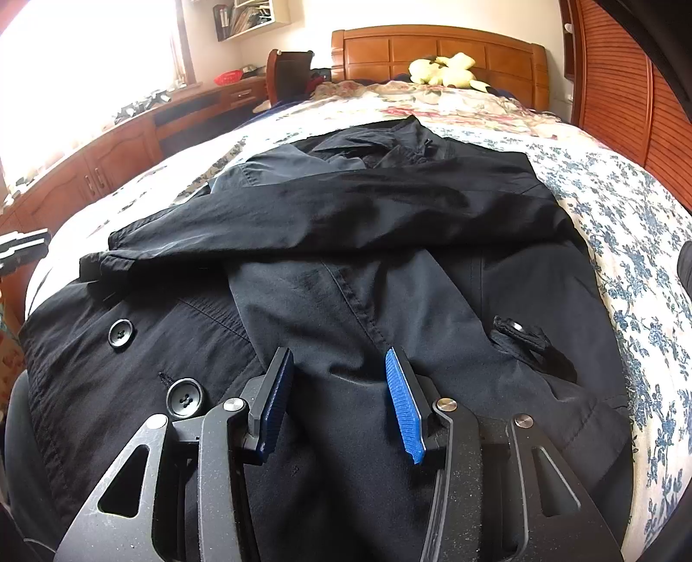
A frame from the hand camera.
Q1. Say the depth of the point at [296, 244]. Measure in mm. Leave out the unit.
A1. 169

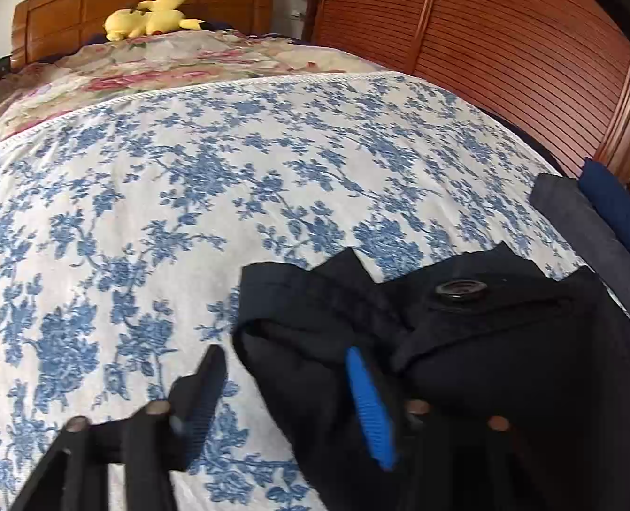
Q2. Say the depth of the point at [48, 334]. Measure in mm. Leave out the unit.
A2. 108

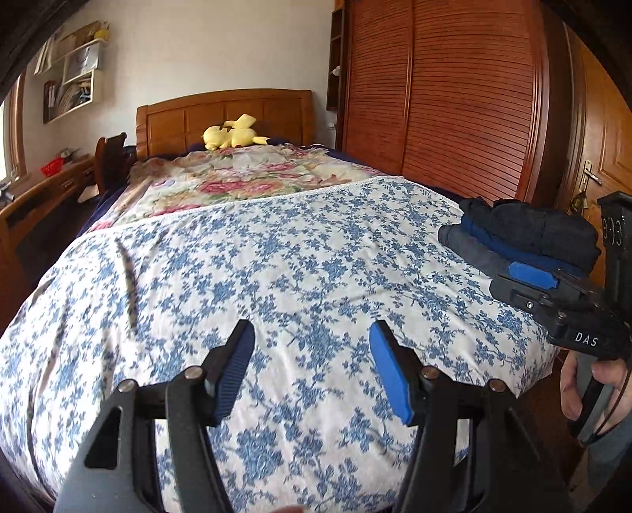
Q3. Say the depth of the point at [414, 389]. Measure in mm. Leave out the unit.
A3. 75

